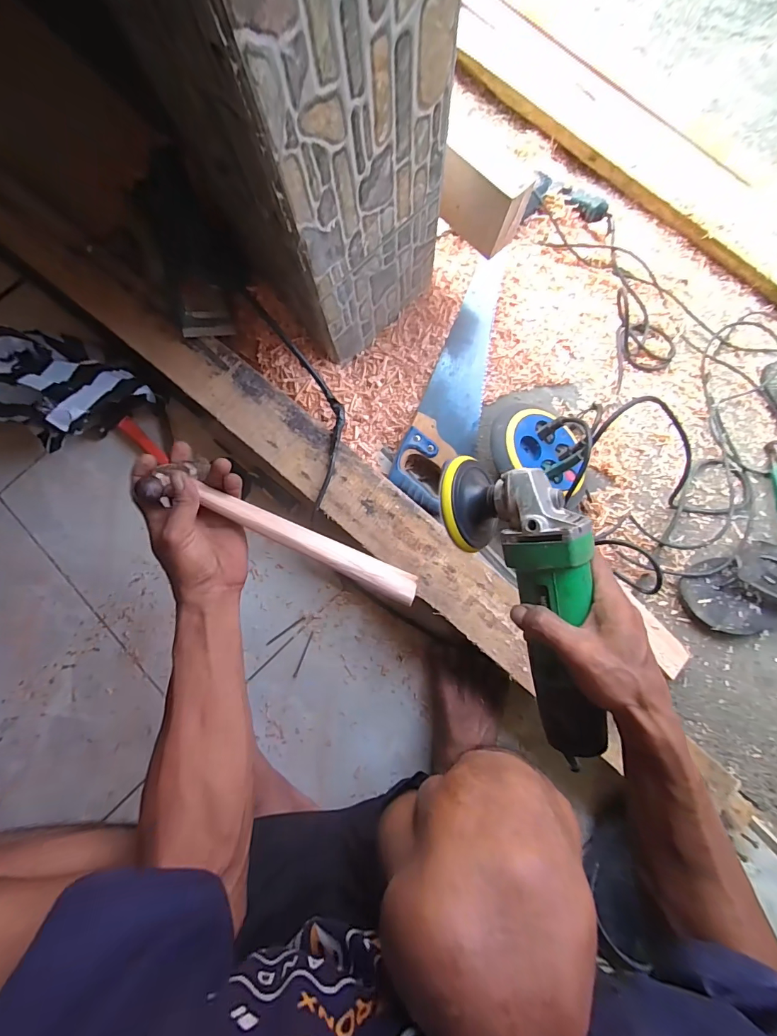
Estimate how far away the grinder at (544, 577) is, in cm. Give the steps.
Edge pixels: (464, 456), (606, 752)
Real span ≈ 29.4 cm
Span in the image = √((606 − 464)² + (752 − 456)²) = 328 px
Focal length ≈ 400 px
Distance from the camera = focal length × real span ÷ span in the image = 400 × 29.4 ÷ 328 = 35.9 cm
